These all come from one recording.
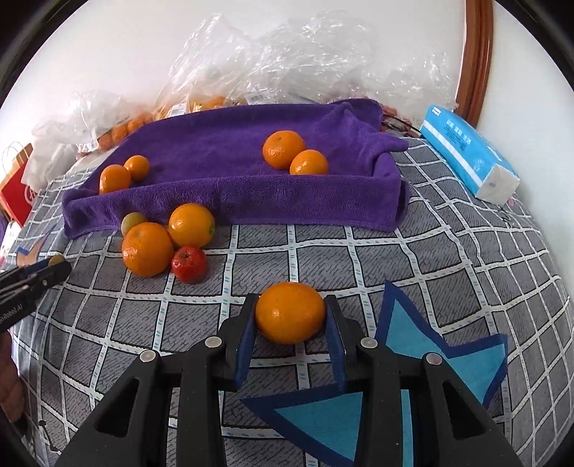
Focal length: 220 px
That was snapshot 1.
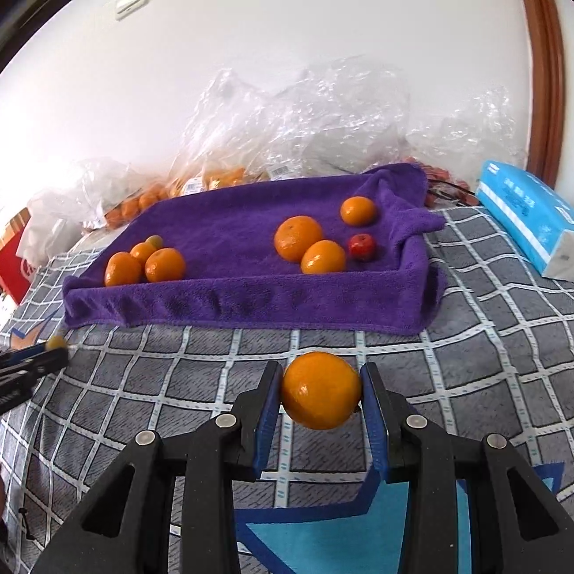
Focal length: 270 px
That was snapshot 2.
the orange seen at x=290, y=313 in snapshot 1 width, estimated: 34 millimetres
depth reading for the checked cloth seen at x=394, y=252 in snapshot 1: 148 millimetres
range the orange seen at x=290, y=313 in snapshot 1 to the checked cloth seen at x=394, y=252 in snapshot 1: 95 millimetres
